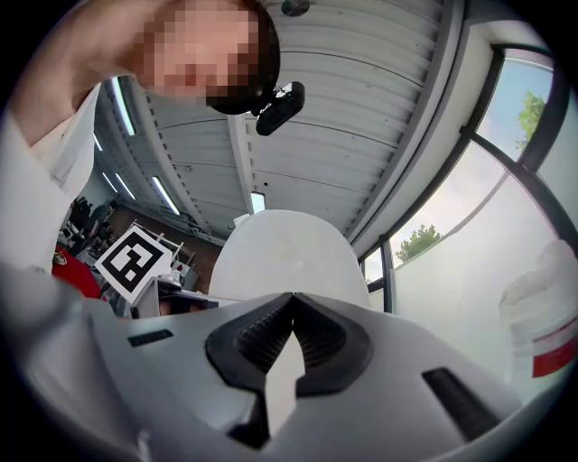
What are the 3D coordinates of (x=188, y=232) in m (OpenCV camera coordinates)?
(-3.416, 0.188, 3.817)

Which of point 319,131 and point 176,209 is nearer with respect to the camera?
point 319,131

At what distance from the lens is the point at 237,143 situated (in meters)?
1.374

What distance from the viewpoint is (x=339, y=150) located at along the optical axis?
1375mm

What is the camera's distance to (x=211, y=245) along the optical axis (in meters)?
3.695

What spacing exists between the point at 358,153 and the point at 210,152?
2068 millimetres

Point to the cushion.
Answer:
(284, 249)

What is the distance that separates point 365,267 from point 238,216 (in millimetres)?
2848

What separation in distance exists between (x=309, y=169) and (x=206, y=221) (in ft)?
11.475

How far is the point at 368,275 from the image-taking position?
82.53 inches

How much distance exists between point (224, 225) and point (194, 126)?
2.562m

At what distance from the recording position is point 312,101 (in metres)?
1.041

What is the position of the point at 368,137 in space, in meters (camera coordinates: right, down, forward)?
(0.803, -0.938, 1.167)

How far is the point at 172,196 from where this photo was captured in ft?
9.281

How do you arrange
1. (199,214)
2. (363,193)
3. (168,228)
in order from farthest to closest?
1. (168,228)
2. (199,214)
3. (363,193)

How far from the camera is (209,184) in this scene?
7.726 ft

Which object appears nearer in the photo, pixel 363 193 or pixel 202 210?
pixel 363 193

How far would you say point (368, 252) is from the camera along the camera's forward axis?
7.245ft
